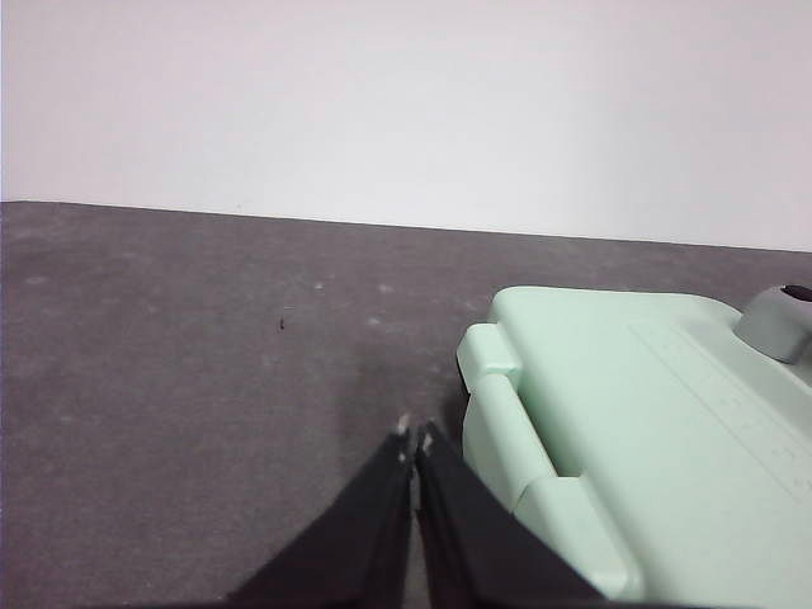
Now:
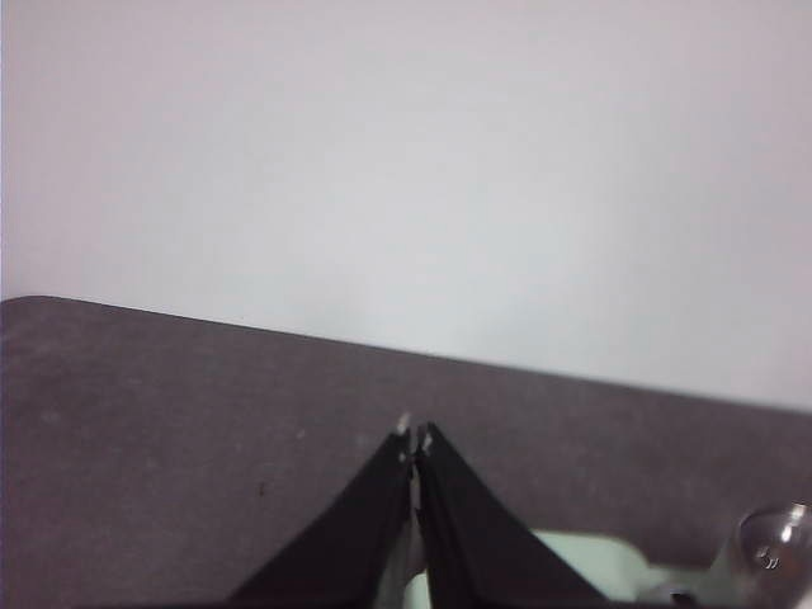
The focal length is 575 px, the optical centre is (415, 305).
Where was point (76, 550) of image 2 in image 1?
[72, 374]
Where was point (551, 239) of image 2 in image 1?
[562, 75]
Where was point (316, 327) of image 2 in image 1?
[321, 210]
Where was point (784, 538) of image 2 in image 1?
out of view
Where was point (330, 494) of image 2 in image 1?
[358, 326]
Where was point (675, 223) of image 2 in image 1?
[693, 42]
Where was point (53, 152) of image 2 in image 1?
[17, 29]
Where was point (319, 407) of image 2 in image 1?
[334, 268]
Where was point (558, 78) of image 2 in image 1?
out of view
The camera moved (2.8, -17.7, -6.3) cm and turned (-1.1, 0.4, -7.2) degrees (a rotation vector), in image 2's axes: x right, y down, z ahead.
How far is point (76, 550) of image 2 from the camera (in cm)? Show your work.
In image 1: (72, 374)
Lens distortion: small
Corrected for the turn = (72, 374) rotated by (1.1, -0.4, 7.2) degrees = (62, 319)
Parallax in y = 319 - 550 = -231 px
Pixels from centre = 319 - 305 = 14 px
Depth = (focal length * move down - pixels from centre * move ahead) / parallax = (575 * (-17.7) - 14 * (-6.3)) / (-231) = (-10177.5 - (-88.2)) / (-231) = -10089.3 / (-231) = 43.7 cm
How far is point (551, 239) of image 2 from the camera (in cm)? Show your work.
In image 1: (562, 75)
Lens distortion: small
Corrected for the turn = (562, 75) rotated by (1.1, -0.4, 7.2) degrees = (587, 83)
Parallax in y = 83 - 239 = -156 px
Pixels from centre = 83 - 305 = -222 px
Depth = (focal length * move down - pixels from centre * move ahead) / parallax = (575 * (-17.7) - (-222) * (-6.3)) / (-156) = (-10177.5 - 1398.6) / (-156) = -11576.1 / (-156) = 74.2 cm
